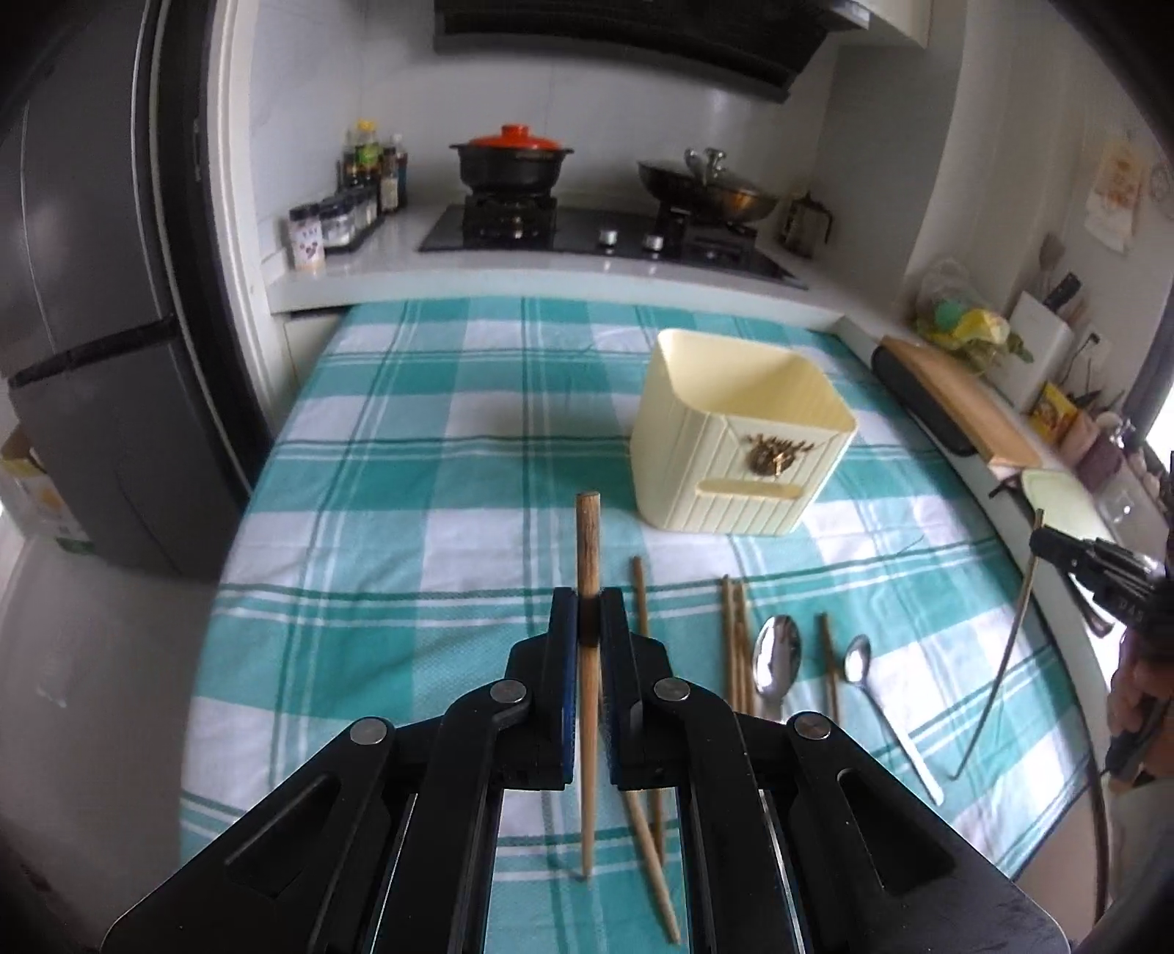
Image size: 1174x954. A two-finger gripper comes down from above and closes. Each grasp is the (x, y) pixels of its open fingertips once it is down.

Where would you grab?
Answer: [[820, 666], [882, 654]]

